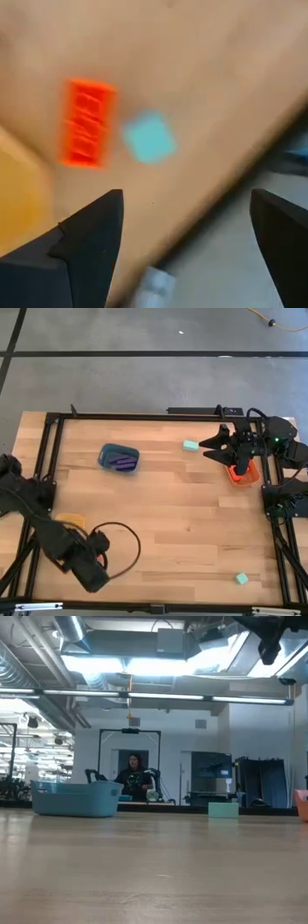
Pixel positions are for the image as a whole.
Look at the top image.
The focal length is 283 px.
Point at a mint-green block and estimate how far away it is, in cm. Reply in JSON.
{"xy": [149, 137], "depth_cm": 21.3}
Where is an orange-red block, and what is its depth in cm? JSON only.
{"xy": [86, 122], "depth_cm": 20.7}
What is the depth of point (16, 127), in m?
0.218
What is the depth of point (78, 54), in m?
0.208
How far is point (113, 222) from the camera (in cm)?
9.0
